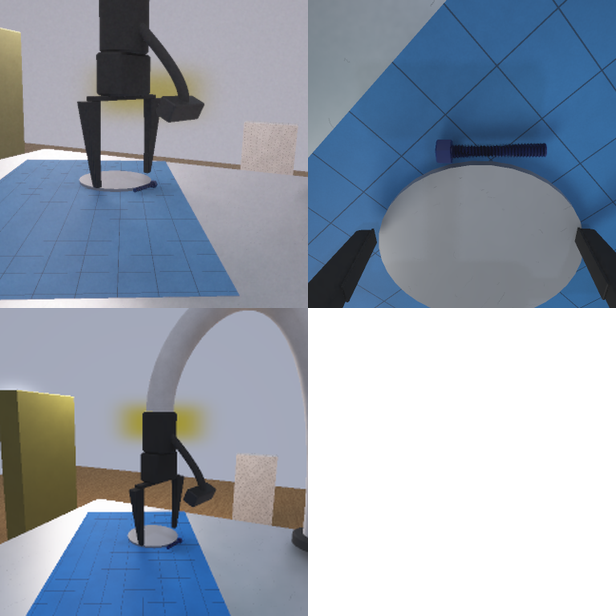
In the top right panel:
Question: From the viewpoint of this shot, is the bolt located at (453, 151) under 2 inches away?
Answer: Nope

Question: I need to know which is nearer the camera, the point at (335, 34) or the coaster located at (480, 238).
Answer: point at (335, 34)

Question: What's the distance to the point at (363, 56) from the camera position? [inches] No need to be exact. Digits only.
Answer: 4

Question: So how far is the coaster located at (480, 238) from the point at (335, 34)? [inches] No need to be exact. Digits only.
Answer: 4

